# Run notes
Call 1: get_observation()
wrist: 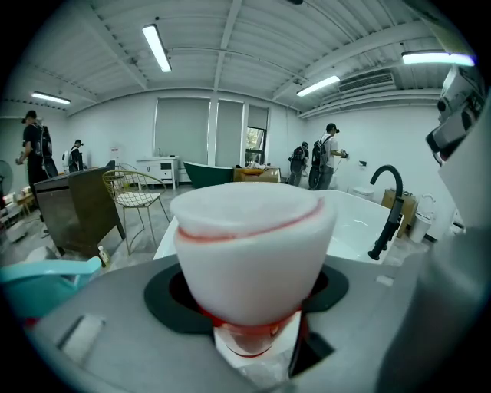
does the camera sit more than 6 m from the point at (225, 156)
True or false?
False.
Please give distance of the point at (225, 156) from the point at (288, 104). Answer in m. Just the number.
2.6
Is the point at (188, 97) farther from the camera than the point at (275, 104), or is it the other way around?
point at (275, 104)
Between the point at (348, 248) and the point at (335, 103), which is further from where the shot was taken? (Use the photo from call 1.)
point at (335, 103)
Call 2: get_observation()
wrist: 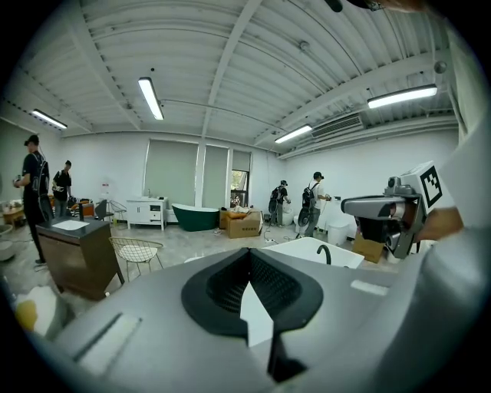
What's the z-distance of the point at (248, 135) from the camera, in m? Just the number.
3.3
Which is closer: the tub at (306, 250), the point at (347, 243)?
tub at (306, 250)
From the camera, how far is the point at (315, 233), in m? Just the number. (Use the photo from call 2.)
2.9
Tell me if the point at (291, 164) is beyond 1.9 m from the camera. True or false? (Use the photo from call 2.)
True.
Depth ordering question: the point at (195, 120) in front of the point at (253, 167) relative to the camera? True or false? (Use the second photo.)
True.
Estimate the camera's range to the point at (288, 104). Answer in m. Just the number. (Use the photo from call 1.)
2.9
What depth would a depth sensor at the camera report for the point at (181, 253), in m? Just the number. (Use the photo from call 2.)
1.7
